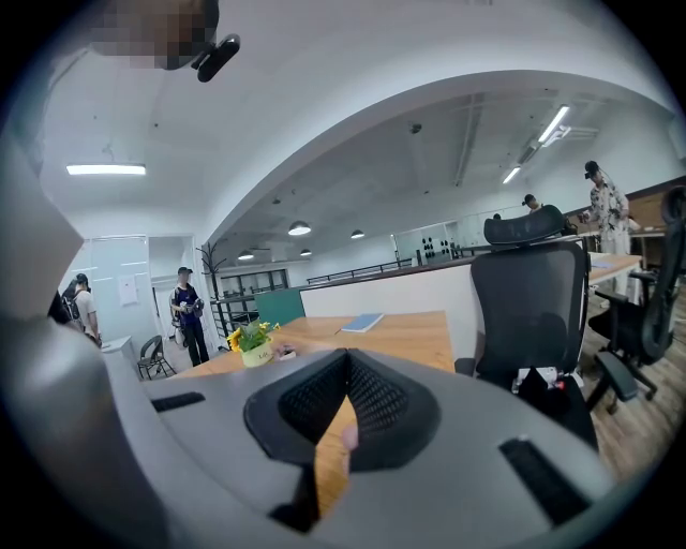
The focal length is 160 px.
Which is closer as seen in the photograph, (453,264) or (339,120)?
(453,264)

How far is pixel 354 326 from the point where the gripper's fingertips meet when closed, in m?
0.72

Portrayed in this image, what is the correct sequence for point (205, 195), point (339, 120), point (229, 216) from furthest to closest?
point (205, 195), point (229, 216), point (339, 120)

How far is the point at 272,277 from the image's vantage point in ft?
15.69

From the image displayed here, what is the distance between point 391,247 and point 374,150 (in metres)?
2.78

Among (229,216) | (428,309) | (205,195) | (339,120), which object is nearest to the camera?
(428,309)

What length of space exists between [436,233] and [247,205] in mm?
4899

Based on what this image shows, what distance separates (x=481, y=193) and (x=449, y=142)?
2.37 metres

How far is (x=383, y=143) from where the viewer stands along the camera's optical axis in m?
2.71

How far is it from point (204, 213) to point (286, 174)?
2525mm

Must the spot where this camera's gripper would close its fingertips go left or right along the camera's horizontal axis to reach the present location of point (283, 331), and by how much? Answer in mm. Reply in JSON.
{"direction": "left", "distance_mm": 390}

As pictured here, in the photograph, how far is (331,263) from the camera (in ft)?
18.18

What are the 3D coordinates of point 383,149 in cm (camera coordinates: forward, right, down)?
(288.6, 74.7, -253.4)

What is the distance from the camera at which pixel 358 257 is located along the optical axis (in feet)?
17.56

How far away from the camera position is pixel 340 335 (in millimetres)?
738

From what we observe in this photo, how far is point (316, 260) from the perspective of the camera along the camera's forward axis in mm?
5510

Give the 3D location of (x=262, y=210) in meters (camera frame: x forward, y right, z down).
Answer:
(4.106, -2.416, -1.688)

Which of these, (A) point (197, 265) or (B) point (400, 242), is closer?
(A) point (197, 265)

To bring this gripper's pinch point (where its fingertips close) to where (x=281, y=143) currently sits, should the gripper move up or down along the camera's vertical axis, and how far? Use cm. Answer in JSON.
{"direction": "up", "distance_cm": 127.9}

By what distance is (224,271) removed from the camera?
407.0 cm

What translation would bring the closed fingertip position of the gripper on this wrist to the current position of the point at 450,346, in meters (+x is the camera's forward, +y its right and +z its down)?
(0.331, 0.337, 0.193)

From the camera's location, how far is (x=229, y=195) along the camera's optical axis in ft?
6.04

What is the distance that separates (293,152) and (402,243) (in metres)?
4.49

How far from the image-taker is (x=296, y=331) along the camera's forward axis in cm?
88.8

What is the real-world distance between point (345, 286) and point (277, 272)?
4.47 metres

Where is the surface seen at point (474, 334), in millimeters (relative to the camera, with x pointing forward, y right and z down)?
(671, 649, 327)

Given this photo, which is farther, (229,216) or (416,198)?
(416,198)
